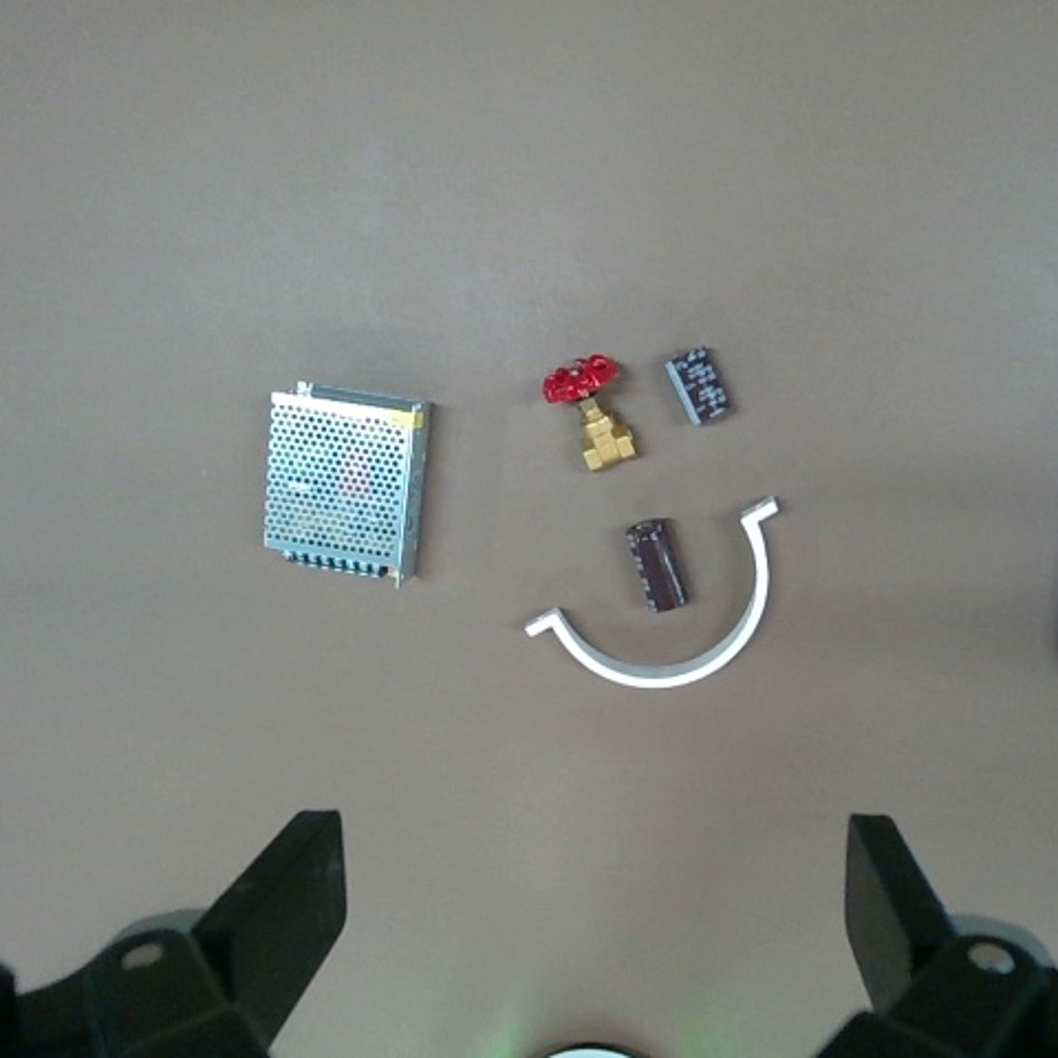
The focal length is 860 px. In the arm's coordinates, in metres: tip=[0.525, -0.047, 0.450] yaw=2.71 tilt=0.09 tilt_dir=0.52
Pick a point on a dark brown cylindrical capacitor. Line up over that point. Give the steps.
Dark brown cylindrical capacitor: pixel (649, 538)
Going straight down, the gripper lands at: (666, 525)
Gap right in the picture ≈ -0.012 m
Gap up in the picture ≈ -0.008 m
Picture right, in the arm's axes = (cos(yaw), sin(yaw)) = (cos(2.71), sin(2.71)) = (-0.908, 0.418)
Picture up, in the arm's axes = (-sin(yaw), cos(yaw)) = (-0.418, -0.908)
Move = gap right · picture right + gap up · picture up = -0.012 · (-0.908, 0.418) + (-0.008) · (-0.418, -0.908) = (0.014, 0.002) m
Target = tip + move = (0.525, -0.047) + (0.014, 0.002) = (0.539, -0.045) m
Distance to move = √(0.014² + 0.002²) = 0.014 m
Lined up before the move (within 0.02 m)? 0.014 < 0.02, so yes
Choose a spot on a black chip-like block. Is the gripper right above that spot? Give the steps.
Black chip-like block: pixel (693, 373)
Going straight down, the gripper lands at: (666, 525)
Gap right in the picture ≈ 0.020 m
Gap up in the picture ≈ 0.105 m
Picture right, in the arm's axes = (cos(yaw), sin(yaw)) = (cos(2.71), sin(2.71)) = (-0.908, 0.418)
Picture up, in the arm's axes = (-sin(yaw), cos(yaw)) = (-0.418, -0.908)
Move = gap right · picture right + gap up · picture up = 0.020 · (-0.908, 0.418) + 0.105 · (-0.418, -0.908) = (-0.062, -0.087) m
Target = tip + move = (0.525, -0.047) + (-0.062, -0.087) = (0.463, -0.134) m
Distance to move = √((-0.062)² + (-0.087)²) = 0.107 m
Lined up (within 0.02 m)? 0.107 ≥ 0.02, so no
